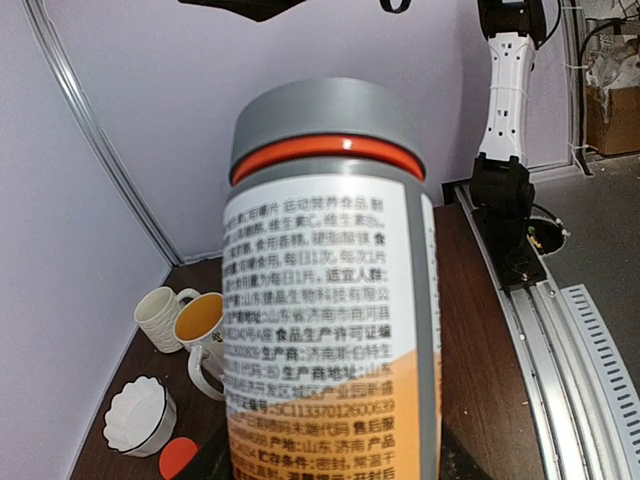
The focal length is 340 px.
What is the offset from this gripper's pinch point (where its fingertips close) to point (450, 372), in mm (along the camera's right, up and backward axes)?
(144, -93, -274)

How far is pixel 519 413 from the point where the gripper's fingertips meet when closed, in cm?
31.1

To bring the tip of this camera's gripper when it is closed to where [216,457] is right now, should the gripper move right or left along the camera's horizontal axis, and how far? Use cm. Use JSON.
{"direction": "left", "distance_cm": 2.6}

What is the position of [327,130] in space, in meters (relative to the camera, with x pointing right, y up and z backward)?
(0.000, 0.023, -0.062)

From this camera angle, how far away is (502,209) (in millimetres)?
403

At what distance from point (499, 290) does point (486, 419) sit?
0.191 m

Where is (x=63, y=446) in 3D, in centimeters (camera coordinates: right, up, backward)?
(-48.5, -35.7, -40.8)

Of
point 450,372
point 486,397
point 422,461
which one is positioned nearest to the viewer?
point 422,461

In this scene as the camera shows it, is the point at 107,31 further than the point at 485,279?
Yes

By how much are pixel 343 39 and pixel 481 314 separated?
503 mm

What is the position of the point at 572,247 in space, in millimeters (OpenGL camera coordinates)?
(377, 5, -428)

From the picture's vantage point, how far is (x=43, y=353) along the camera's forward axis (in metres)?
0.441

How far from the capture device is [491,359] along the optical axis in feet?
1.177

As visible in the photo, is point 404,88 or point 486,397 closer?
point 486,397

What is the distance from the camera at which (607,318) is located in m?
0.321

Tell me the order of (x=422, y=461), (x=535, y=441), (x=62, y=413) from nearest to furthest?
(x=422, y=461) → (x=535, y=441) → (x=62, y=413)

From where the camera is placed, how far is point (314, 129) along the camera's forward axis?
0.063 metres

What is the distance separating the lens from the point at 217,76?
1.877ft

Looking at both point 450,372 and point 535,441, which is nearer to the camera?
point 535,441

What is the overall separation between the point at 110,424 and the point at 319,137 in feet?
1.874

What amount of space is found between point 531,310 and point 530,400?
129 millimetres

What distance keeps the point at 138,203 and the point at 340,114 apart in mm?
851

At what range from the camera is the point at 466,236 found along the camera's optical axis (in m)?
0.541

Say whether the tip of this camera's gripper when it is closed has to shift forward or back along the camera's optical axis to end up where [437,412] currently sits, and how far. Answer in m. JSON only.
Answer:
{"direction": "back", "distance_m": 0.033}

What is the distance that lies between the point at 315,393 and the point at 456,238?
0.541m

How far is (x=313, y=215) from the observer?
0.058 m

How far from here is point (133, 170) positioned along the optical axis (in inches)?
28.27
